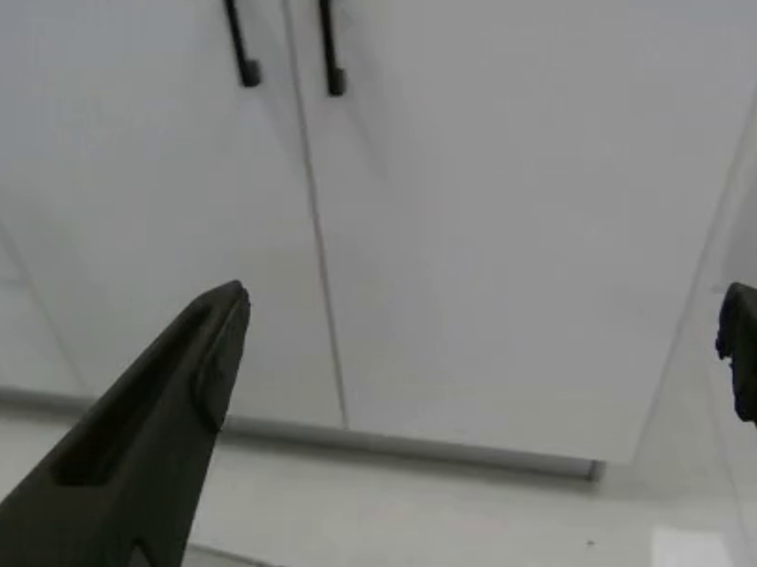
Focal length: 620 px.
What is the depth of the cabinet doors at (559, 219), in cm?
58.8
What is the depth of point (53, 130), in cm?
61.0
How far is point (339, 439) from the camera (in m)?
0.92
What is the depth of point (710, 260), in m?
0.56
